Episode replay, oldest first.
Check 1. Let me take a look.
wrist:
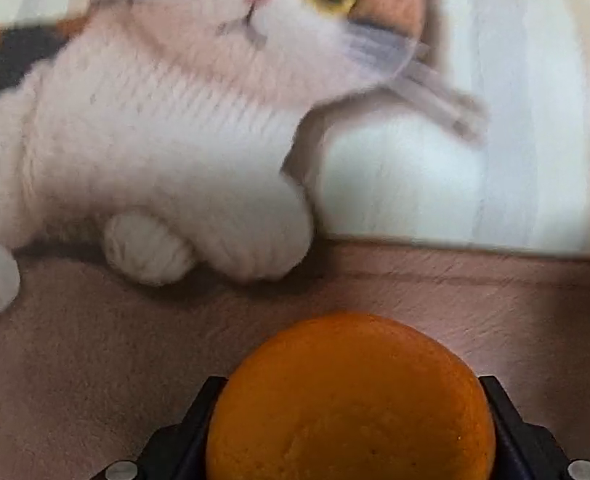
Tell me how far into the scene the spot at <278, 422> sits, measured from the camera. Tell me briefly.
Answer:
Approximately 76 mm.
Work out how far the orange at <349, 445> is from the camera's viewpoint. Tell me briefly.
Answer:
About 72 mm from the camera.
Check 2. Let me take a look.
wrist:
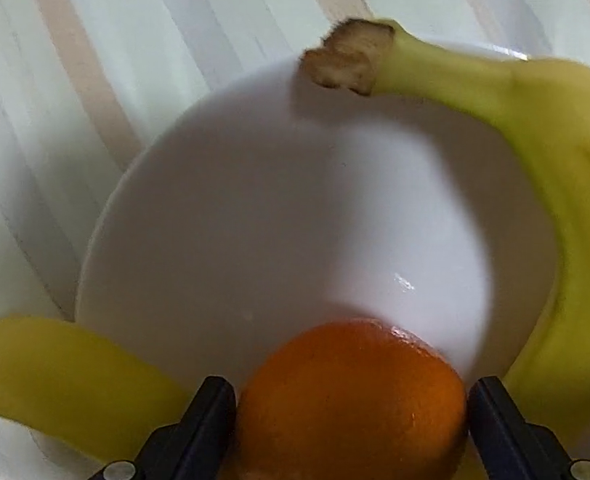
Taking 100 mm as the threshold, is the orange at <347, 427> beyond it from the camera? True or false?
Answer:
false
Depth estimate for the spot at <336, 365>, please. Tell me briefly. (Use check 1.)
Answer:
Maybe 80 mm.
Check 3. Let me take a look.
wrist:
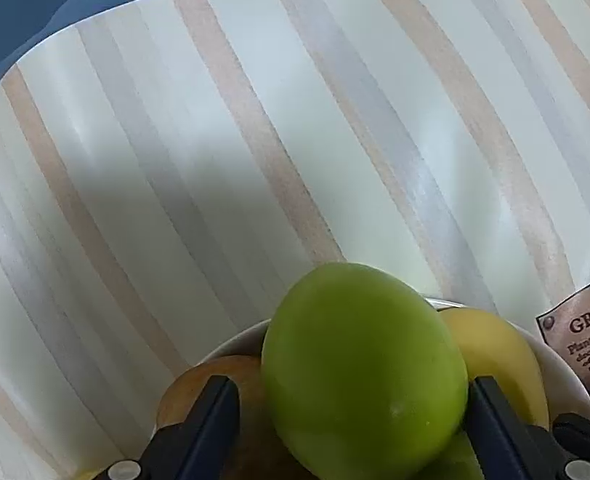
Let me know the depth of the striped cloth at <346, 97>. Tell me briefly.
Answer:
Somewhere near 181 mm.
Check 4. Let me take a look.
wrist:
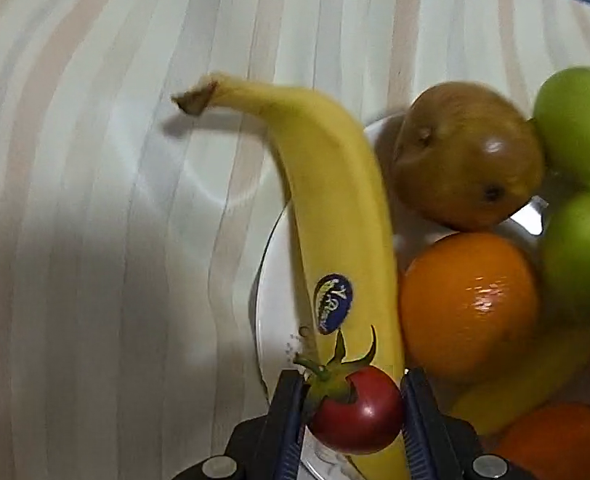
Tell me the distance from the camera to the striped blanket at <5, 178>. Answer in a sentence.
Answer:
Its depth is about 150 mm.
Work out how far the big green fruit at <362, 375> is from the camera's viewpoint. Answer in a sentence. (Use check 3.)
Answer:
The depth is 91 mm.
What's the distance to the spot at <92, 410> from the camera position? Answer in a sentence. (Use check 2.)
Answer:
It's 109 mm away.
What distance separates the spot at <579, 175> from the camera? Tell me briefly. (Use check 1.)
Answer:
Close to 112 mm.
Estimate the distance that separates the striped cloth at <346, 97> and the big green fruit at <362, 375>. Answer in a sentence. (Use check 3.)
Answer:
I'd say 127 mm.
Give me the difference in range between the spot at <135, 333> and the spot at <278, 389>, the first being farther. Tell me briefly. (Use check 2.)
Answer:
Around 33 mm deeper.
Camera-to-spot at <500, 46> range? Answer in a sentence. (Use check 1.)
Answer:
The depth is 115 mm.
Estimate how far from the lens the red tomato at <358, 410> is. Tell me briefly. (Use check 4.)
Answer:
108 mm from the camera.
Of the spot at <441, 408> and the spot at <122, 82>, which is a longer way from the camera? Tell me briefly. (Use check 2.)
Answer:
The spot at <122, 82>, I'd say.
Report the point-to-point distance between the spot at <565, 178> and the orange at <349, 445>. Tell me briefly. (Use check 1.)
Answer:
Straight line: 98 mm.
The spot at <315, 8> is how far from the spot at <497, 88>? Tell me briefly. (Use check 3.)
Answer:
Just about 89 mm.
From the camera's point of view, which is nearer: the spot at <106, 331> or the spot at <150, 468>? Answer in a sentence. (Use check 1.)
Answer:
That would be the spot at <150, 468>.
